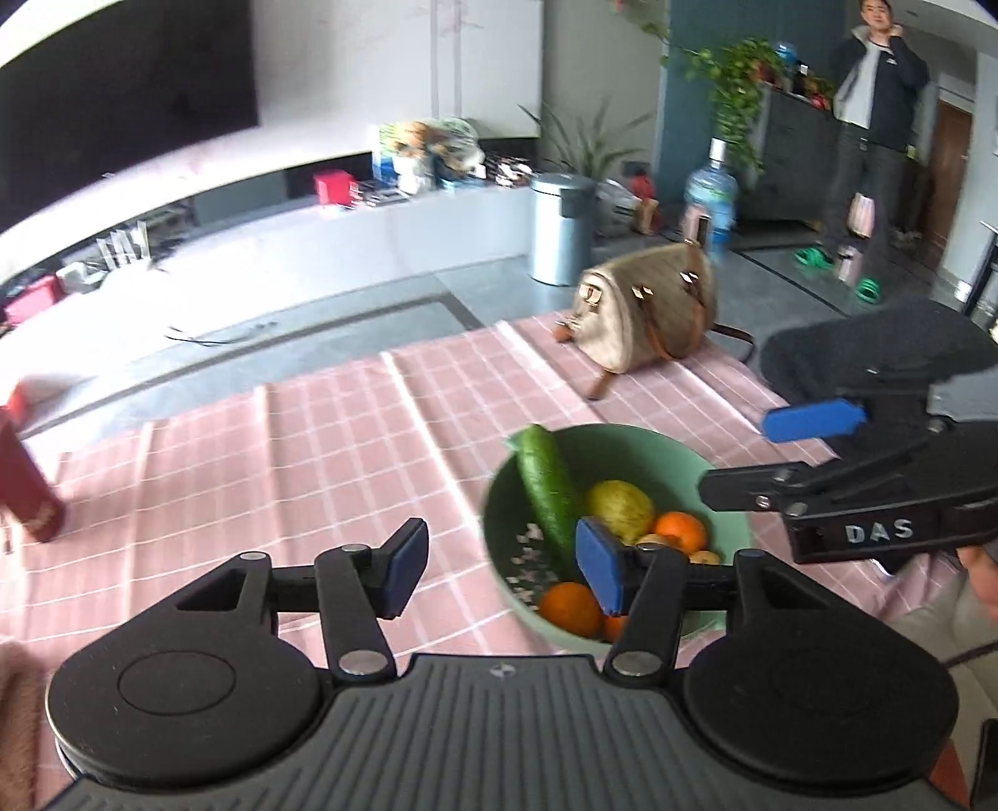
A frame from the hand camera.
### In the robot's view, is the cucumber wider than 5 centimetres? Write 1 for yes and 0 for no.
0

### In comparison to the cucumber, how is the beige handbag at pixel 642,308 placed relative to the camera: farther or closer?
farther

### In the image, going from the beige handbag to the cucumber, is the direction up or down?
down

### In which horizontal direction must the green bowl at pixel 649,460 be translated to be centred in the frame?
left

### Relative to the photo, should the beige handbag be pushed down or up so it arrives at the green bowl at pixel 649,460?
down

